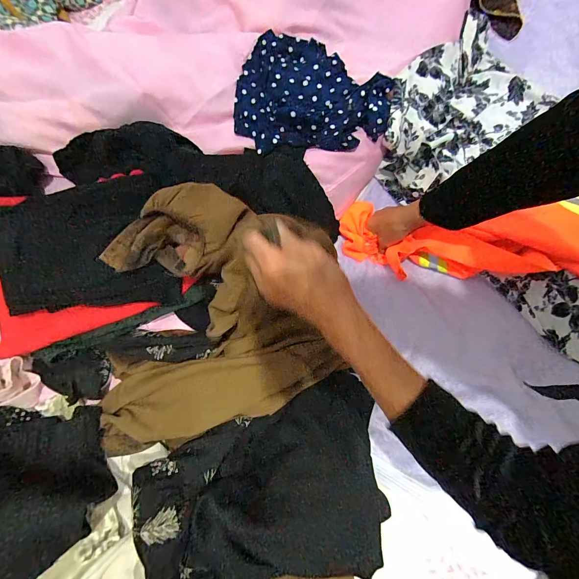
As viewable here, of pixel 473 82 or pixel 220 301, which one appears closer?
pixel 220 301

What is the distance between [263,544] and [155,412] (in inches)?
8.71

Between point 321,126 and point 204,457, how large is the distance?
57.4 centimetres

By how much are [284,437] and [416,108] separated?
2.098 feet

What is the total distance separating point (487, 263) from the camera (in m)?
0.539

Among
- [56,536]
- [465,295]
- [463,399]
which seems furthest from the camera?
[465,295]

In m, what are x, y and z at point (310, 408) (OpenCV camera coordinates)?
(0.032, 0.181, 0.478)

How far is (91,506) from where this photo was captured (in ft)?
1.350

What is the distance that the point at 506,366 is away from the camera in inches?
21.60

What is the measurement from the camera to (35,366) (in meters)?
0.465

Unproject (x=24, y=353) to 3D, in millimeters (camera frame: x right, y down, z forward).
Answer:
(-385, 94, 456)

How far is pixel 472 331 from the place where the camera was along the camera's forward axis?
0.572 m

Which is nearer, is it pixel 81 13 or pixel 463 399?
pixel 463 399

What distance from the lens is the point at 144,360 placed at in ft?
1.576

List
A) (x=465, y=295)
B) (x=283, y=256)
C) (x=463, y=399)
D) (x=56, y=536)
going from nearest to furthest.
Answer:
(x=283, y=256), (x=56, y=536), (x=463, y=399), (x=465, y=295)

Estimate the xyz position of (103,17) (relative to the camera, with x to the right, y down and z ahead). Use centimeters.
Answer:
(-44.9, -65.5, 75.6)

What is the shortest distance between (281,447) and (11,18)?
3.204 ft

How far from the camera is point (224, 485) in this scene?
1.408 ft

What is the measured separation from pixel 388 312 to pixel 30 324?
0.576 metres

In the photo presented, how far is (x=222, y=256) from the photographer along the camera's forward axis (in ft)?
1.391

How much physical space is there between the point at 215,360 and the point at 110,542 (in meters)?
0.250

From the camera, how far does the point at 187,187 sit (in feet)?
1.511

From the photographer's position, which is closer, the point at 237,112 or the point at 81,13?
the point at 237,112
